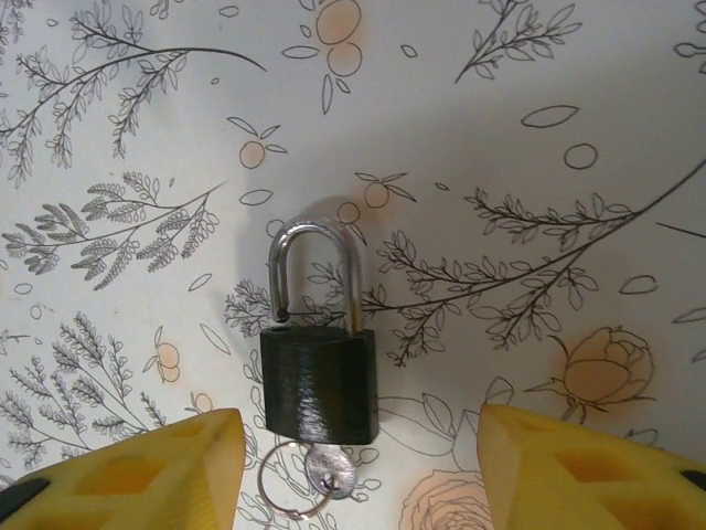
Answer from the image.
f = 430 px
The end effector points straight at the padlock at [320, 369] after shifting 0.01m to the left and 0.00m up.
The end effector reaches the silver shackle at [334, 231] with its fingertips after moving 0.01m to the left, 0.03m up and 0.04m forward.
